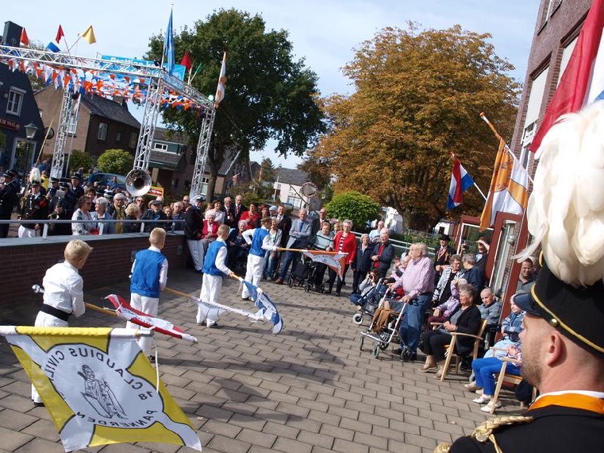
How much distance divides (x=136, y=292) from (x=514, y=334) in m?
5.41

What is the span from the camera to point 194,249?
53.8 feet

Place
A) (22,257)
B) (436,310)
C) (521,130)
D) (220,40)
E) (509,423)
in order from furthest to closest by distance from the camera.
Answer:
(220,40) > (521,130) > (436,310) > (22,257) > (509,423)

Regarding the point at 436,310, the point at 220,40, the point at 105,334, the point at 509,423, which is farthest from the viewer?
the point at 220,40

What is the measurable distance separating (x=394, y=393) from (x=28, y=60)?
18176 millimetres

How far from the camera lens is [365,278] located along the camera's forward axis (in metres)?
16.1

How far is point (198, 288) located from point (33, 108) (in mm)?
39167

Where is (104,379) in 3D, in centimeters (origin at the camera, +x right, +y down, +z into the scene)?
(-135, 104, 397)

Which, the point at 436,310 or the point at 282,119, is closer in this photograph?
the point at 436,310

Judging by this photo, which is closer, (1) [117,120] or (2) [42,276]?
(2) [42,276]

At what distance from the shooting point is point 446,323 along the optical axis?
9592mm

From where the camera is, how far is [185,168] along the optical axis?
71.2 metres

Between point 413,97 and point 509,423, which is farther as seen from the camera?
point 413,97

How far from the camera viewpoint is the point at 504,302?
1138 cm

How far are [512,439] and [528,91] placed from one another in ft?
59.1

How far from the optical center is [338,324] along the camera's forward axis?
12703mm

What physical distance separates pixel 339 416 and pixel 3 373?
376 cm

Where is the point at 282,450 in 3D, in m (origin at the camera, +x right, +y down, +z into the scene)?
(-0.19, 2.13, 5.57)

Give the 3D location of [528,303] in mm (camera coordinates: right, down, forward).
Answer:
(714, 242, 1891)

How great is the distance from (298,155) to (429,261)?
131ft

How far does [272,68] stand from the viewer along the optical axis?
155ft

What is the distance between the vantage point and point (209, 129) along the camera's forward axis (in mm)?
22843

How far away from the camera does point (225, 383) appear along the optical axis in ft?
23.8
